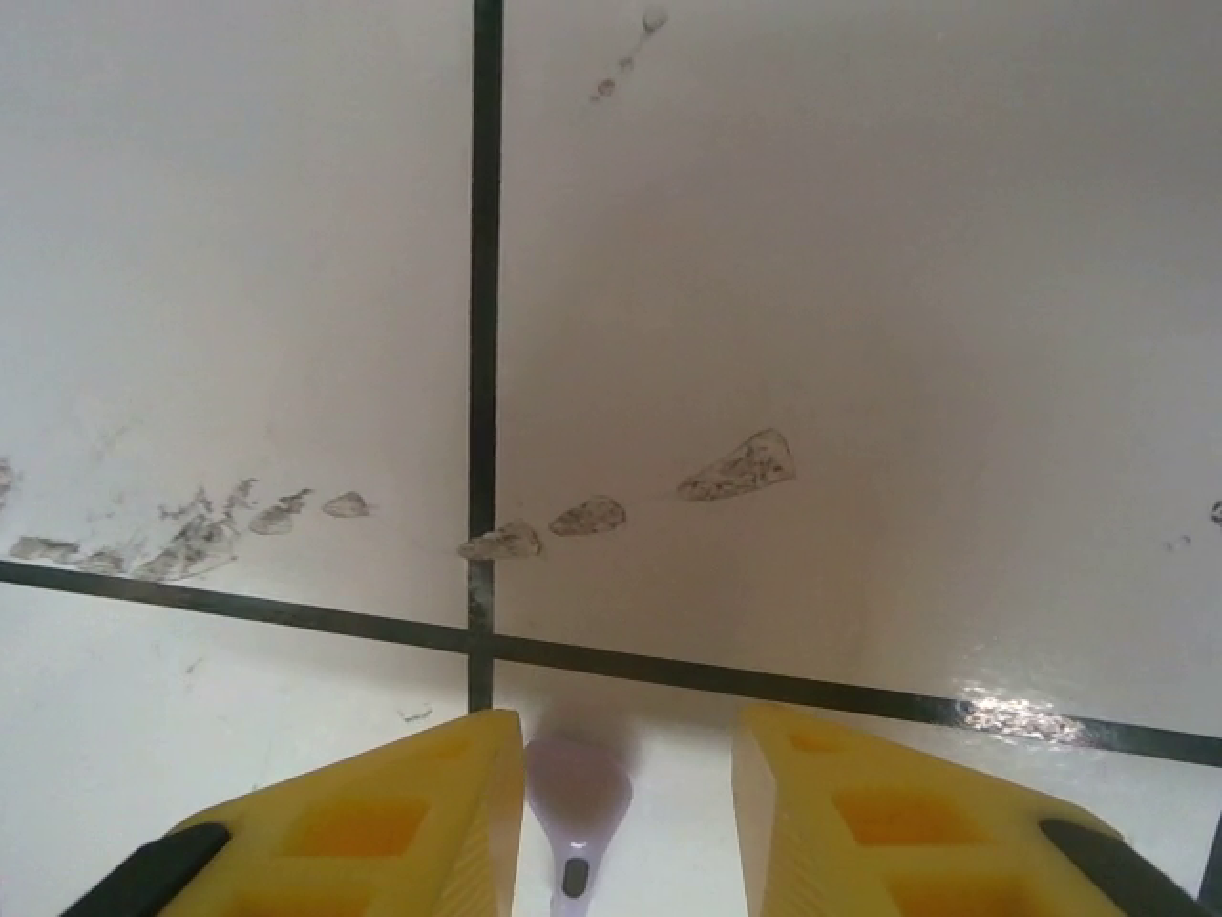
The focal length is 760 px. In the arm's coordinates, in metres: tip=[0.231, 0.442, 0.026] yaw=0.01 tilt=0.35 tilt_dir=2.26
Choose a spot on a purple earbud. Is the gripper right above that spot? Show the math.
Purple earbud: pixel (577, 812)
Where the gripper would land: (647, 693)
Offset right in the picture ≈ -0.008 m
Offset up in the picture ≈ -0.015 m
Picture right, in the arm's axes = (cos(yaw), sin(yaw)) = (cos(0.01), sin(0.01)) = (1.000, 0.010)
Picture up, in the arm's axes = (-sin(yaw), cos(yaw)) = (-0.010, 1.000)
Move = offset right · picture right + offset up · picture up = -0.008 · (1.000, 0.010) + (-0.015) · (-0.010, 1.000) = (-0.008, -0.015) m
Target = tip + move = (0.231, 0.442) + (-0.008, -0.015) = (0.223, 0.427) m
Length of the move = √((-0.008)² + (-0.015)²) = 0.017 m
Lined up (within 0.02 m)? 0.017 < 0.02, so yes
